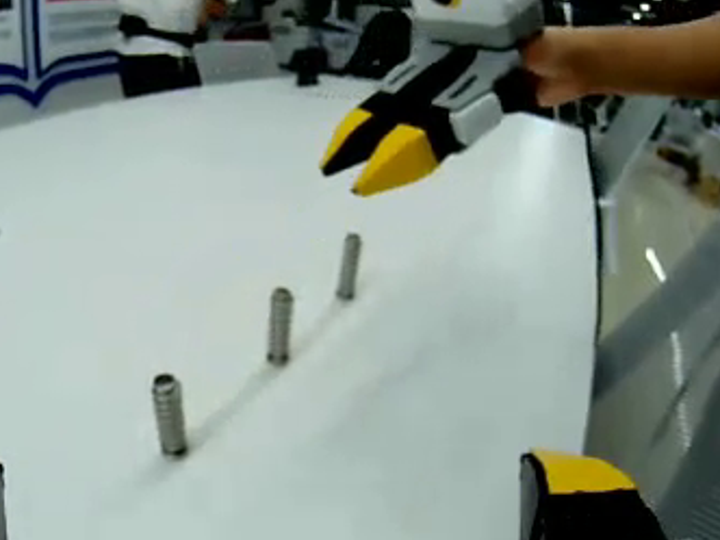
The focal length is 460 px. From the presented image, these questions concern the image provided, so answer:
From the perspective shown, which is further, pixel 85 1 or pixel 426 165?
pixel 85 1

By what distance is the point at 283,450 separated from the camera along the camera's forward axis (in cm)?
25.2

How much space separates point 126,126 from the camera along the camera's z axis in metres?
0.835

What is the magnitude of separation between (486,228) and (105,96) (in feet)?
7.779

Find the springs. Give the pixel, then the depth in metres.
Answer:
[170, 415], 0.213 metres

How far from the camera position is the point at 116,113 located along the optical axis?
929 mm

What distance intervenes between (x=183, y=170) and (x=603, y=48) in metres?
0.569

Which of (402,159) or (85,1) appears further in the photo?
(85,1)

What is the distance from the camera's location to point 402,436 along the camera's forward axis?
0.275 meters

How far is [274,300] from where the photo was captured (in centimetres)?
28.8

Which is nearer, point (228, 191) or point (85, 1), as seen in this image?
point (228, 191)

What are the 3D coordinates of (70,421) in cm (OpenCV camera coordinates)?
(-17.2, 9.8, 23.0)

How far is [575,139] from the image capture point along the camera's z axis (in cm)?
130.3

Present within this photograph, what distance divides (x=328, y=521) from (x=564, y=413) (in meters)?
0.192

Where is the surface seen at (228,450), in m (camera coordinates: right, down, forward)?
(-0.072, 0.106, 0.244)

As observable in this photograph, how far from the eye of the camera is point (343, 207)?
1.883 ft

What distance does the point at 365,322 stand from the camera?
1.220 feet

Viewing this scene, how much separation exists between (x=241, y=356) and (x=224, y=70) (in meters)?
1.458
